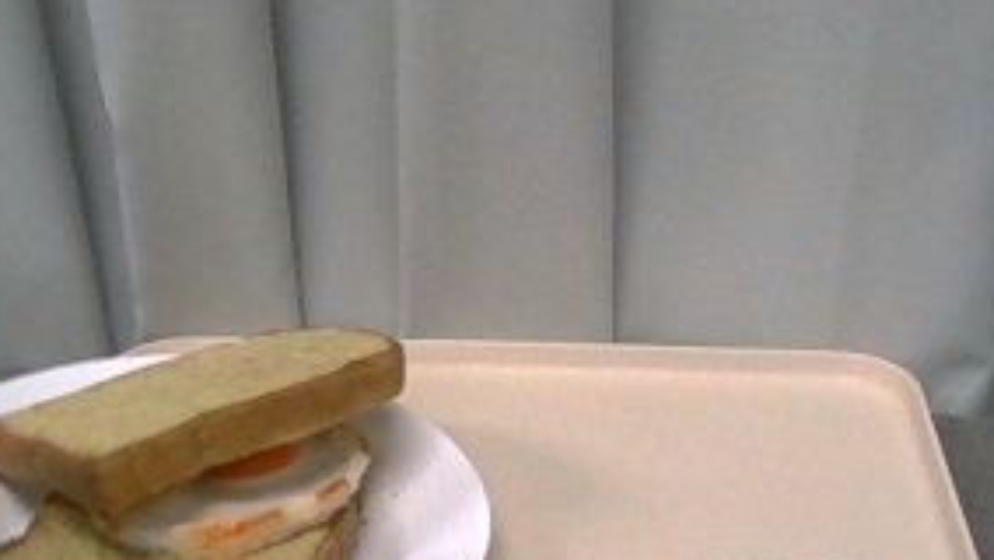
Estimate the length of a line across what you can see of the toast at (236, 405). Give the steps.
Physical span ≈ 15.5 cm
Edges: (11, 485), (401, 348)
Apparent span = √((401 - 11)² + (485 - 348)²) = 413 px
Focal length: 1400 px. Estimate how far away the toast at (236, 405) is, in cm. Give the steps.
Distance = focal length × physical span / apparent span = 1400 × 15.5 / 413 = 52.5 cm
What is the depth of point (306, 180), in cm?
64.2
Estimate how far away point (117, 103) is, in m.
0.598
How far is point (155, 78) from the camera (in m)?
0.592
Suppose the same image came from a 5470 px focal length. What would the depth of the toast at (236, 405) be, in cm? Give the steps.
Distance = focal length × physical span / apparent span = 5470 × 15.5 / 413 = 205.3 cm
